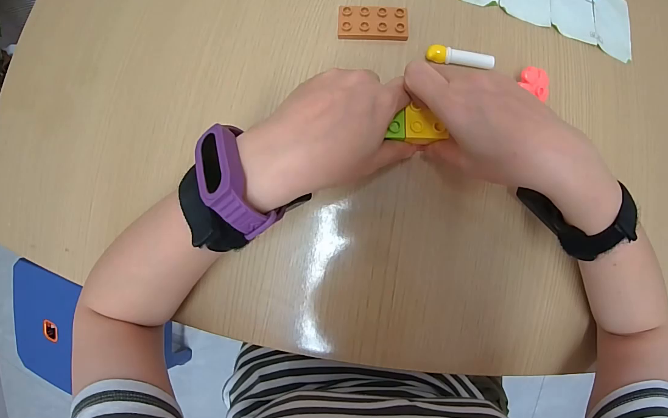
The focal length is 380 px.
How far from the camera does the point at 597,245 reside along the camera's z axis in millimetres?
205

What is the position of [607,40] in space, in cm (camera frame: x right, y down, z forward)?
(29.8, -18.3, 30.0)

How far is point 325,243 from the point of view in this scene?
1.005ft

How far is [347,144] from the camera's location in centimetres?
21.0

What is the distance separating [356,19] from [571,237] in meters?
0.251

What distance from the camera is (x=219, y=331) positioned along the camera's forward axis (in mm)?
309

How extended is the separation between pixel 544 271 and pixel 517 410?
99.0 cm

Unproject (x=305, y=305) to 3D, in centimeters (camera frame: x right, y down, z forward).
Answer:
(-2.5, 8.1, 30.8)

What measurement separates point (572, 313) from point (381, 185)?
0.222 metres

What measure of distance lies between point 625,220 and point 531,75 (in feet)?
0.521

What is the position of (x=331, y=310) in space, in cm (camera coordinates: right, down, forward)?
(-0.3, 8.5, 30.7)

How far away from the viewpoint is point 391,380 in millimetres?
367

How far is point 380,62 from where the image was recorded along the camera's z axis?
31.3cm

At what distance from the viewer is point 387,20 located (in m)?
0.301

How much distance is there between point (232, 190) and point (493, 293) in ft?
0.777

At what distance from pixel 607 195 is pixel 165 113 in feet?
1.188

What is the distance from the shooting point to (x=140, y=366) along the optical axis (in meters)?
0.227

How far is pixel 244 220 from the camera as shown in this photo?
0.199 metres
